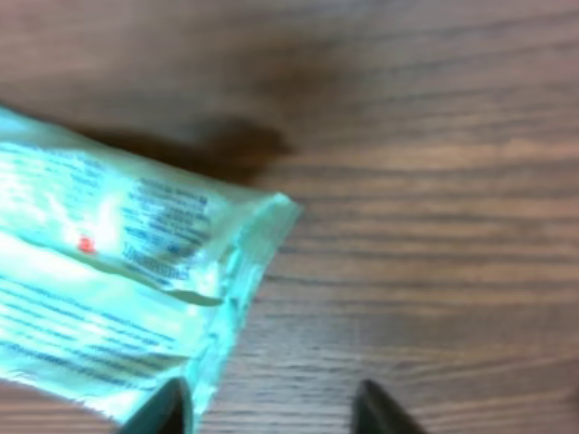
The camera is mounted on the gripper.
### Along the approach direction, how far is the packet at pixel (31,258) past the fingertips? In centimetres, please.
Approx. 4 centimetres.

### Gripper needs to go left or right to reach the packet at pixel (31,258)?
Left.

